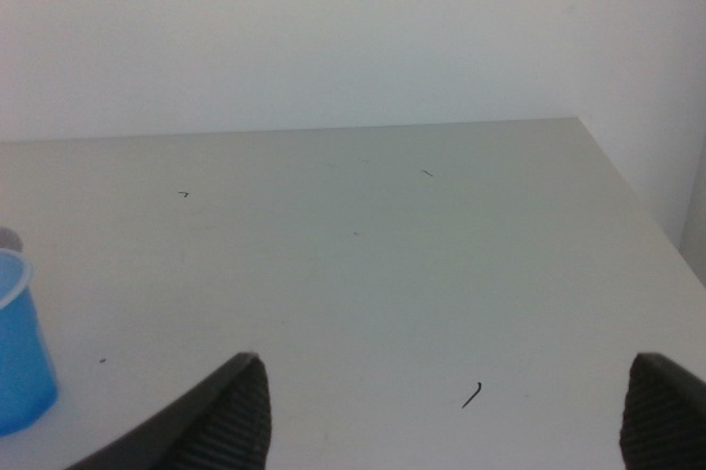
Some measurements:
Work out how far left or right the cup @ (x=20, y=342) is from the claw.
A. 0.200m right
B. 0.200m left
B
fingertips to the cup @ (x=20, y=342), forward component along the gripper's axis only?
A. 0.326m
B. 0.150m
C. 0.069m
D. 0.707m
B
